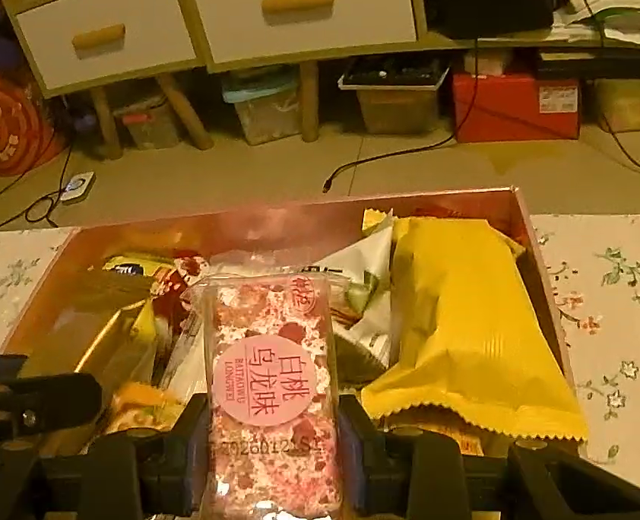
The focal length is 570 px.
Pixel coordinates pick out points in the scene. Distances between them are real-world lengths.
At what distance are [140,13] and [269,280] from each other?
3.083ft

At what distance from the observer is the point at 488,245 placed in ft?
0.672

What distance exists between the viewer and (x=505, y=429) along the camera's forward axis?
16.2 centimetres

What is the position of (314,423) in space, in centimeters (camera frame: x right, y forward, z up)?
(-0.1, 12.9, -3.8)

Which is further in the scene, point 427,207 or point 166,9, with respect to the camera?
point 166,9

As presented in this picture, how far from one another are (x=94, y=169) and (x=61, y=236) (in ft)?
2.817

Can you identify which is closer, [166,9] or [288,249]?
[288,249]

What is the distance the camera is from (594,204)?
2.645 feet

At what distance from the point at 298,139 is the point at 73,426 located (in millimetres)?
977

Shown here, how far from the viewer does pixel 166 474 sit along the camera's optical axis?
0.296 ft

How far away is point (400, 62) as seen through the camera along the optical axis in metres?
0.943

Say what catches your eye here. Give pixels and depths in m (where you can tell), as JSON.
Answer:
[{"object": "box", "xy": [538, 280]}, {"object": "large yellow bag", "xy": [468, 331], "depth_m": 0.171}, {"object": "clear pink-flecked snack pack", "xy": [272, 377]}]

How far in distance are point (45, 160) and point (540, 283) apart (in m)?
1.325

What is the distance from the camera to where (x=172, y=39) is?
95.1 cm

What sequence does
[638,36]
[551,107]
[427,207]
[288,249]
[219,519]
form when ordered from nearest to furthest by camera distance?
[219,519]
[427,207]
[288,249]
[638,36]
[551,107]

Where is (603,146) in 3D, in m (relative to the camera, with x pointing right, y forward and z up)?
(0.507, 0.904, 0.203)

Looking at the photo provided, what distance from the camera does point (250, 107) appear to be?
1.057 metres

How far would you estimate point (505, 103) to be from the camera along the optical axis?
3.012 feet
